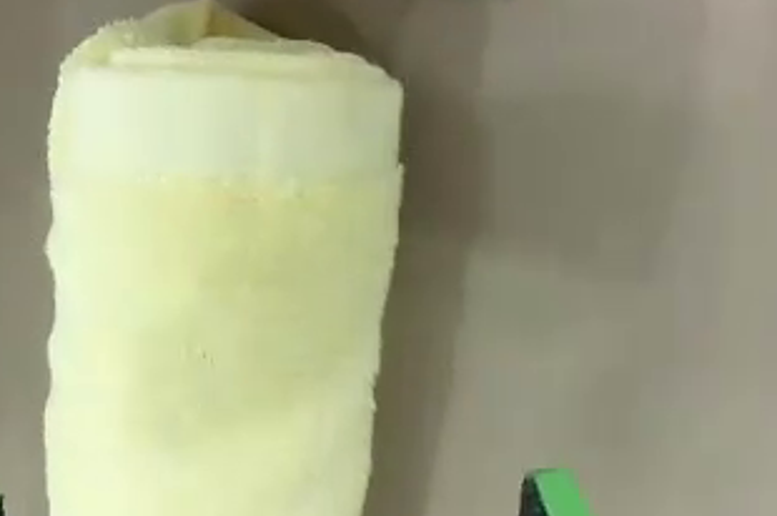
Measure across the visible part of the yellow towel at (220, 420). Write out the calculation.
Actual size ≈ 7.2 cm
Edges: (47, 412), (373, 428)
Size in the image = √((373 − 47)² + (428 − 412)²) = 326 px
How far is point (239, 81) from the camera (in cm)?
16.5
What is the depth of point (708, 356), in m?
0.205
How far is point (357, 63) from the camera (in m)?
0.180
